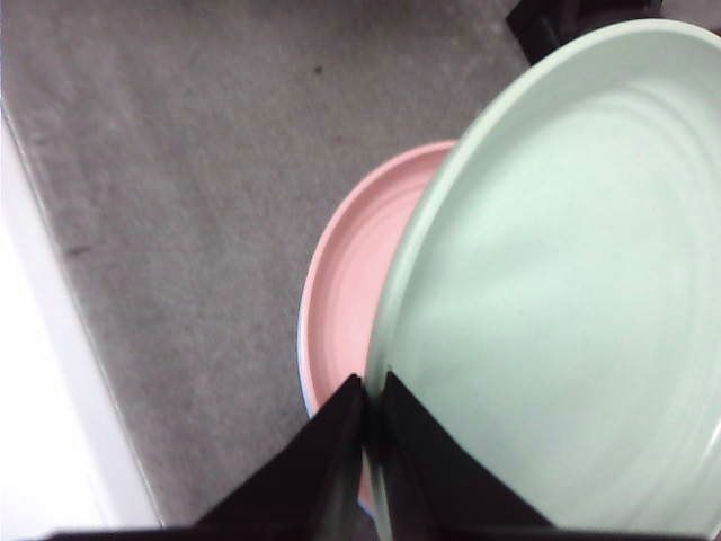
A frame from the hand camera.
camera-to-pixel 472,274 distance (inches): 5.2
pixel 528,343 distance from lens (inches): 5.8
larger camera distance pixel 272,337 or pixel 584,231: pixel 272,337
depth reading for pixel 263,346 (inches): 9.6
